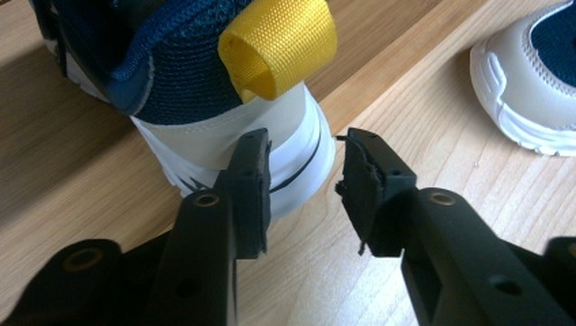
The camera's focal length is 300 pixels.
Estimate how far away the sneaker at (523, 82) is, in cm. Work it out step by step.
Actual size ≈ 7.9 cm
Edge pixels: (523, 19), (523, 146)
Size in pixels = 146 - 19 = 127 px
Depth = focal length · actual size / size in pixels = 300 · 7.9 / 127 = 18.7 cm
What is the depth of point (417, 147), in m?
0.181
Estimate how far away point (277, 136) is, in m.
0.130
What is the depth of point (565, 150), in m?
0.181
